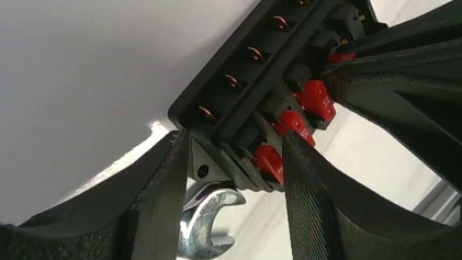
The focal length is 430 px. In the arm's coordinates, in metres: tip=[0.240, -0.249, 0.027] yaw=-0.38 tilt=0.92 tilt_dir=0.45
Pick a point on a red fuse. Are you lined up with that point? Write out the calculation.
Red fuse: at (316, 102)
Spot straight below the gripper: (216, 134)
Offset right in the picture ≈ 0.034 m
Offset up in the picture ≈ 0.008 m
Picture right, in the arm's axes = (cos(yaw), sin(yaw)) = (cos(-0.38), sin(-0.38)) = (0.929, -0.371)
Picture up, in the arm's axes = (-sin(yaw), cos(yaw)) = (0.371, 0.929)
Move = offset right × picture right + offset up × picture up = 0.034 × (0.929, -0.371) + 0.008 × (0.371, 0.929) = (0.035, -0.005) m
Target = tip + move = (0.240, -0.249) + (0.035, -0.005) = (0.275, -0.254) m
Length of the move = √(0.035² + (-0.005)²) = 0.035 m
Lined up (within 0.02 m)? 0.035 ≥ 0.02, so no
